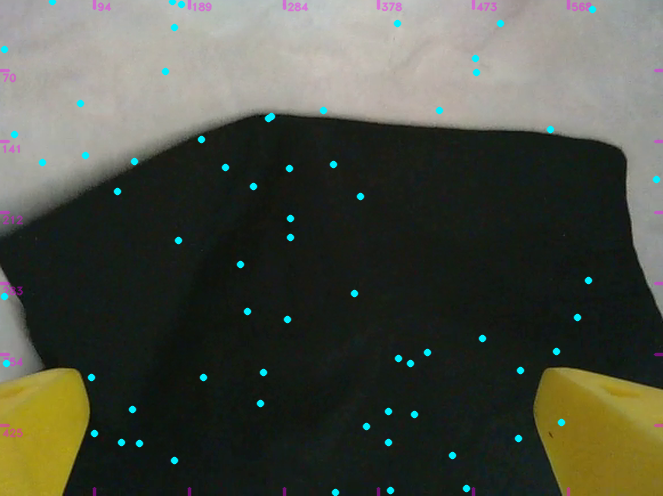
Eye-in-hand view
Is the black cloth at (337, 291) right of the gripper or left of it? right
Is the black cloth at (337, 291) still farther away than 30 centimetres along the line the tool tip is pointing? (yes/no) no
